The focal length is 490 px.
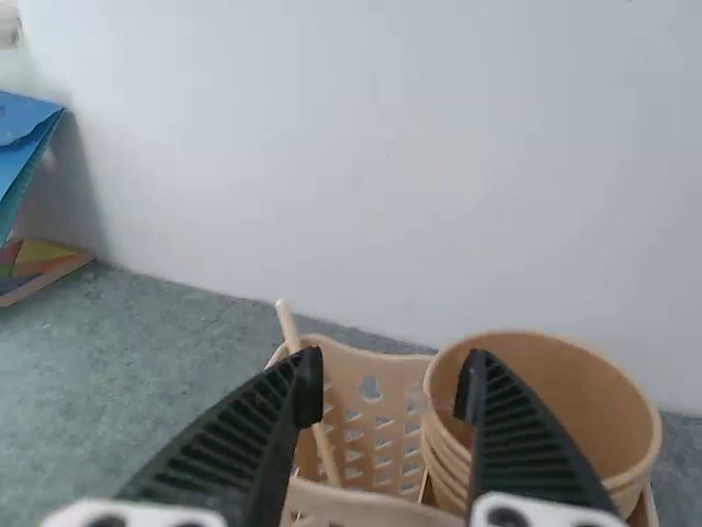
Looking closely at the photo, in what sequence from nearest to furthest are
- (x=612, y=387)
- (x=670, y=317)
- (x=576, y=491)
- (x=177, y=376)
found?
1. (x=576, y=491)
2. (x=612, y=387)
3. (x=670, y=317)
4. (x=177, y=376)

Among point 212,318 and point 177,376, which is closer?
point 177,376

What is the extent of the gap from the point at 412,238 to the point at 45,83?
0.395 m

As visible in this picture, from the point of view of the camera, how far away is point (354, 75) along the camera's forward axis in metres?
0.375

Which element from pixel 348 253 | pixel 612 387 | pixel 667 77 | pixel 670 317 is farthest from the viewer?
pixel 348 253

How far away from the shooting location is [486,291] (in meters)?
0.421

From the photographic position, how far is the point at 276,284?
1.670 ft

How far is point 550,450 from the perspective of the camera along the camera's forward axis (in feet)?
0.290

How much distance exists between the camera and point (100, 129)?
494mm

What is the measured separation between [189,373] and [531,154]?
32.1 centimetres

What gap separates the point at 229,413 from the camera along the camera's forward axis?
98 mm

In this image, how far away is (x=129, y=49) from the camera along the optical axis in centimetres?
43.7

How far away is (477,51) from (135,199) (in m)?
0.377

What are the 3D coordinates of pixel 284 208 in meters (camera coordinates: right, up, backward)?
(-0.072, 0.052, -0.459)

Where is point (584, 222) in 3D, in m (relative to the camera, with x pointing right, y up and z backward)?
(0.163, 0.031, -0.363)

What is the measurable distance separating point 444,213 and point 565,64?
135mm

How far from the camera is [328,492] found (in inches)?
6.78

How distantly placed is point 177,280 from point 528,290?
37.5 cm

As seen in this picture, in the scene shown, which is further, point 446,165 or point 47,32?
point 47,32

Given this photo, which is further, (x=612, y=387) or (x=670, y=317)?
(x=670, y=317)

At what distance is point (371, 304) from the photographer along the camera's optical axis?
0.473 metres

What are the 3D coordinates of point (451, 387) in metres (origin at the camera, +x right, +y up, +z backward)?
(0.034, -0.047, -0.189)

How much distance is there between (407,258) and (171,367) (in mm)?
222
